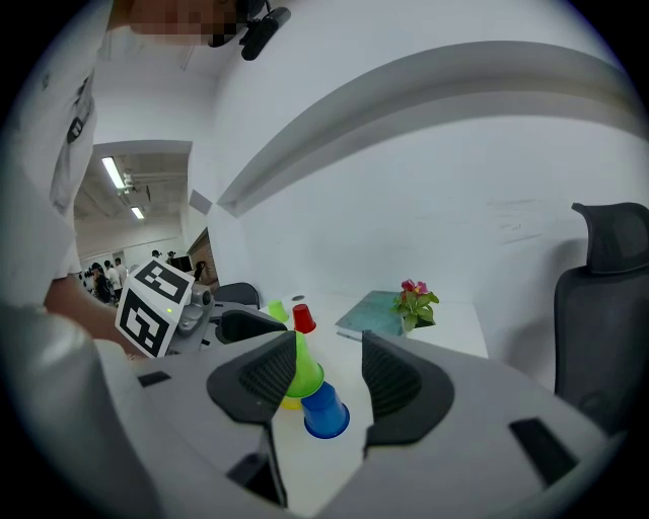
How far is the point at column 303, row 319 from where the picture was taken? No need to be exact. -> 17 inches
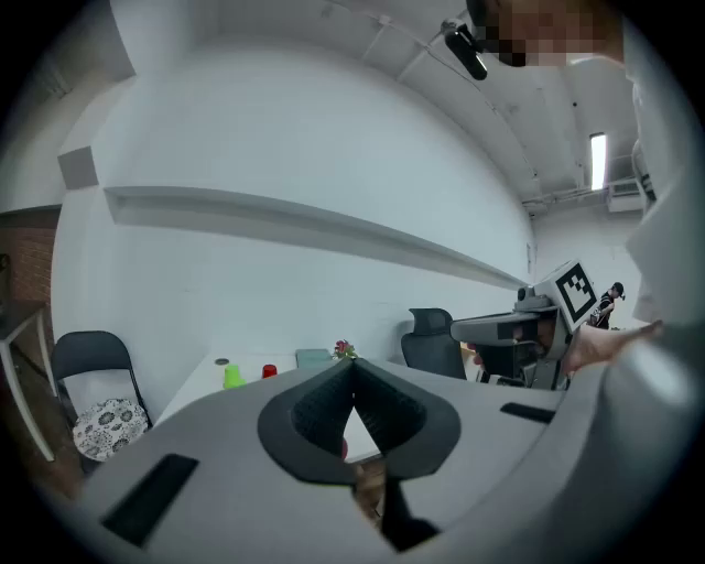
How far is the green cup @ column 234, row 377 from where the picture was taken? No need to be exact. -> 17 inches
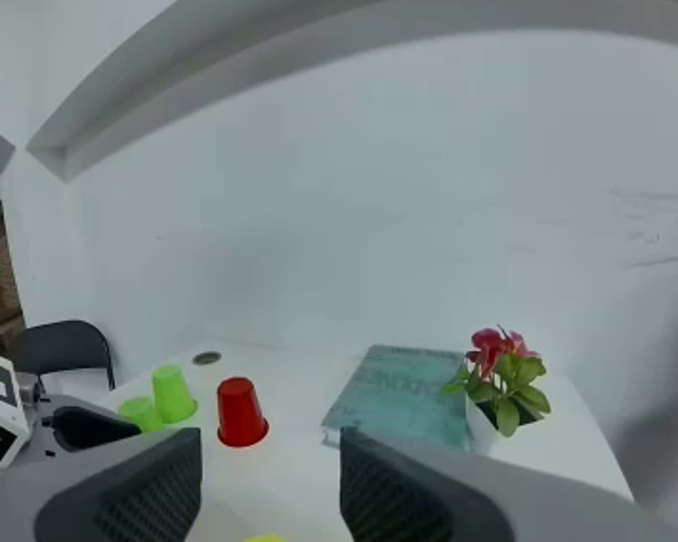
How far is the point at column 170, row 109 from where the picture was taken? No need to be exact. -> 23 inches
